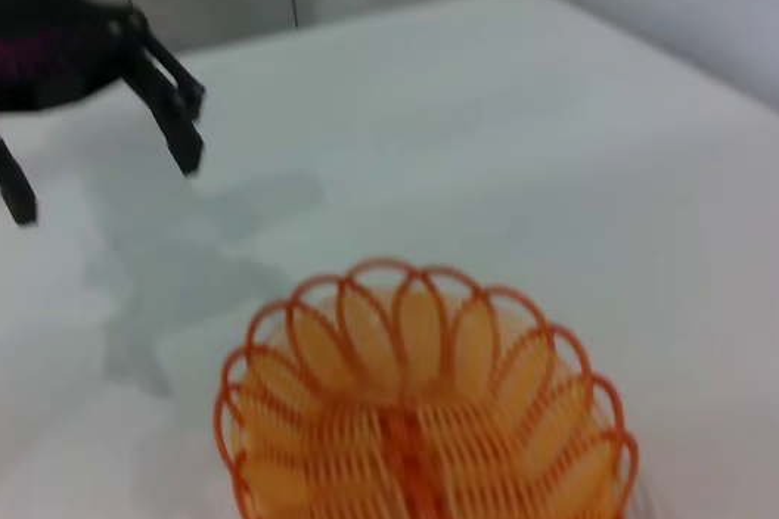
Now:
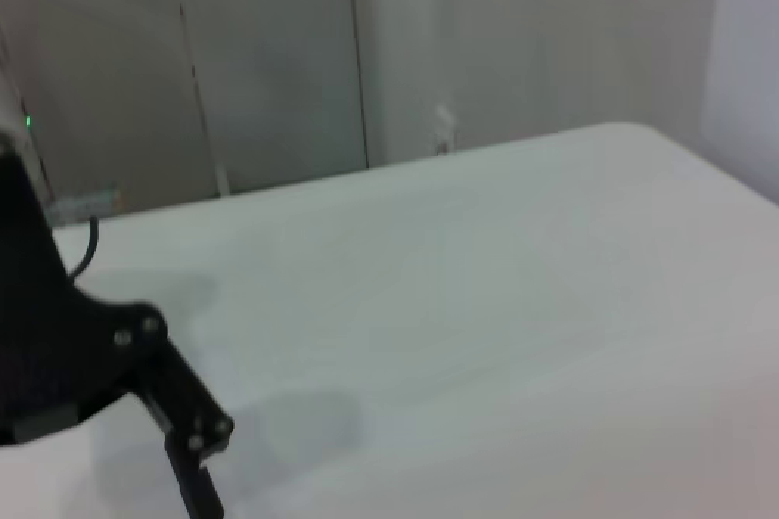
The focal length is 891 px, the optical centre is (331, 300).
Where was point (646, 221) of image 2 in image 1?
[528, 53]
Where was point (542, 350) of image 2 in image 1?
[436, 148]
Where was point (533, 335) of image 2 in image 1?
[429, 139]
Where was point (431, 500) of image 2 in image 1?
[344, 249]
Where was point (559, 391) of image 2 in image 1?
[448, 174]
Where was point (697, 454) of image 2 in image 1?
[551, 205]
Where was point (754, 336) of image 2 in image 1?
[606, 126]
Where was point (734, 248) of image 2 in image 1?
[597, 67]
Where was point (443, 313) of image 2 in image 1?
[356, 129]
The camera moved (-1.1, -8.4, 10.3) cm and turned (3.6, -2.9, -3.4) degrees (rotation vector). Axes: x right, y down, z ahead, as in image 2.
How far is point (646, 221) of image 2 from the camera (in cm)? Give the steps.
In image 1: (528, 53)
Lens distortion: small
With the camera's turn undone = (528, 53) rotated by (-3.6, 2.9, 3.4) degrees = (585, 123)
Disparity in y = 123 - 221 = -98 px
Pixels from centre = 123 - 300 = -177 px
Depth = (focal length · move down - pixels from centre · move ahead) / disparity = (891 · (-8.4) - (-177) · 10.3) / (-98) = (-7484.4 - (-1823.1)) / (-98) = -5661.3 / (-98) = 57.8 cm
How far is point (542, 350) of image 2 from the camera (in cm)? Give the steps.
In image 1: (436, 148)
Lens distortion: small
With the camera's turn undone = (436, 148) rotated by (-3.6, 2.9, 3.4) degrees = (488, 212)
Disparity in y = 212 - 350 = -138 px
Pixels from centre = 212 - 300 = -88 px
Depth = (focal length · move down - pixels from centre · move ahead) / disparity = (891 · (-8.4) - (-88) · 10.3) / (-138) = (-7484.4 - (-906.4)) / (-138) = -6578 / (-138) = 47.7 cm
